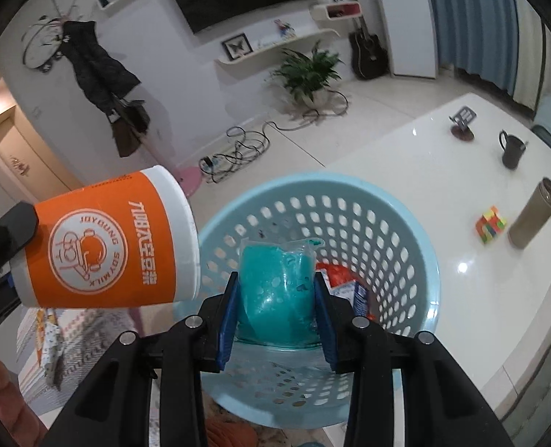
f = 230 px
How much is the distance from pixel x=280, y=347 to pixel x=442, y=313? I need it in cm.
39.3cm

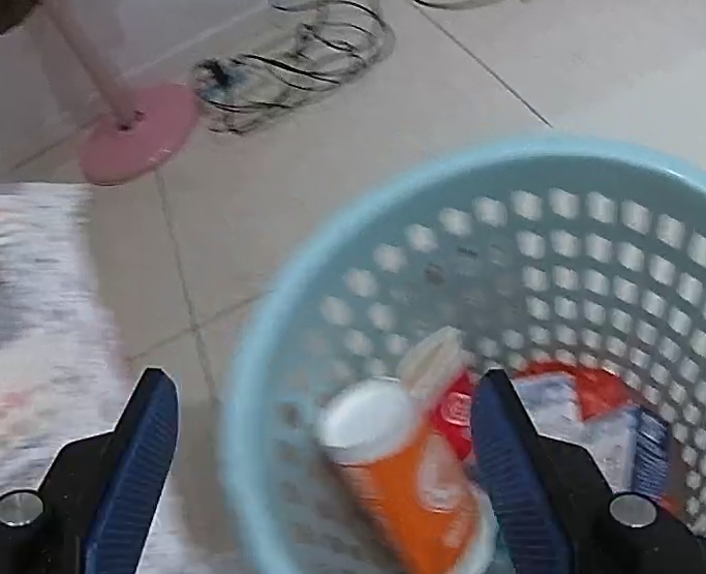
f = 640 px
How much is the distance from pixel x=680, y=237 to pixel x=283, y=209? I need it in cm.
103.0cm

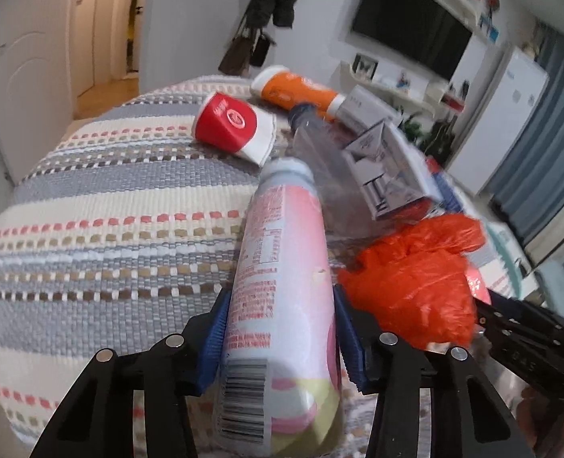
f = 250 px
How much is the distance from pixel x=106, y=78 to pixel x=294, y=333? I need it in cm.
343.3cm

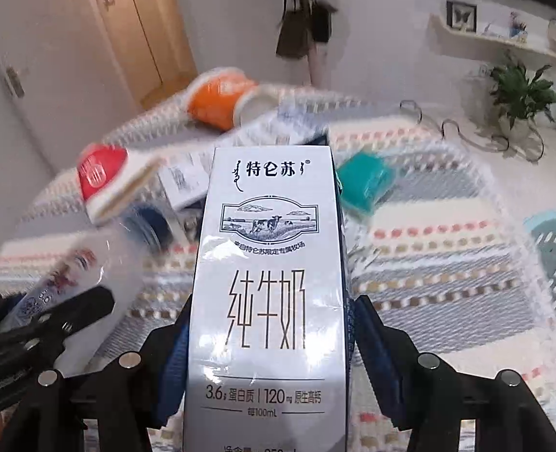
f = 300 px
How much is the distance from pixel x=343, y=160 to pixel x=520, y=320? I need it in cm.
20.1cm

